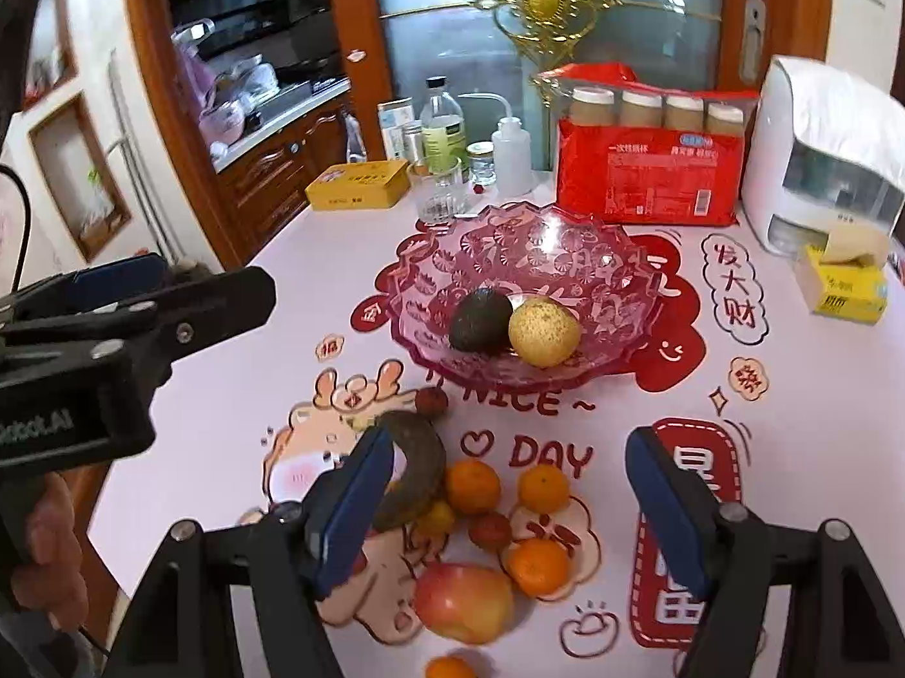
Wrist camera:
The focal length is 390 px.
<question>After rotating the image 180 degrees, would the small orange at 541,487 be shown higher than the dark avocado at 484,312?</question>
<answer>yes</answer>
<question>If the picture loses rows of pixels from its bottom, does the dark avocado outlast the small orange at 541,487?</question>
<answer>yes</answer>
